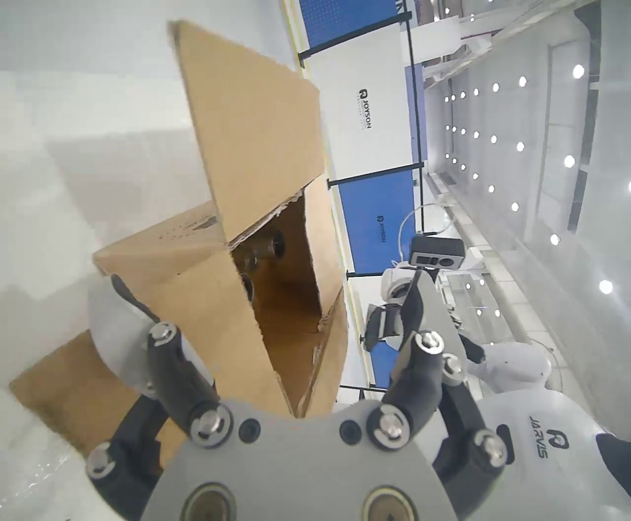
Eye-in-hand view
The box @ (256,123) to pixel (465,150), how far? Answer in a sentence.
My estimate is 8.63 metres.
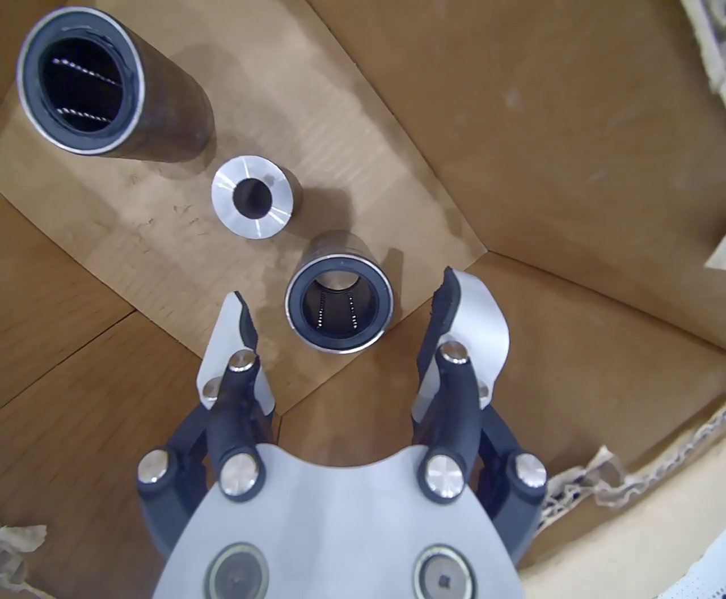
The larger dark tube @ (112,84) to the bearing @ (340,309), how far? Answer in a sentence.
My estimate is 0.15 metres.
